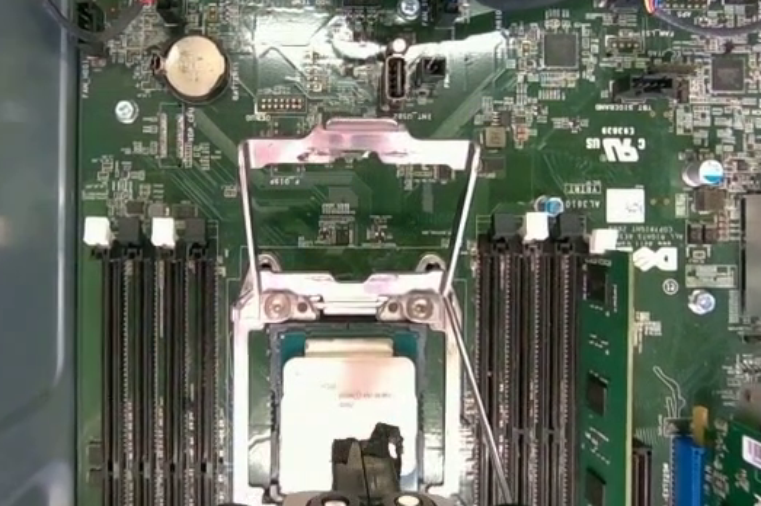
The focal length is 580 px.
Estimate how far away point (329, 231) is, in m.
0.196
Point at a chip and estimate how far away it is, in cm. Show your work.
Pixel: (728, 69)
Edge pixels: (728, 54), (728, 92)
Apparent span = 92 - 54 = 38 px
Real span ≈ 1.3 cm
Depth = focal length * real span / apparent span = 580 * 1.3 / 38 = 19.8 cm
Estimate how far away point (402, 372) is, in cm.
18.8
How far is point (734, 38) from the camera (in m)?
0.198
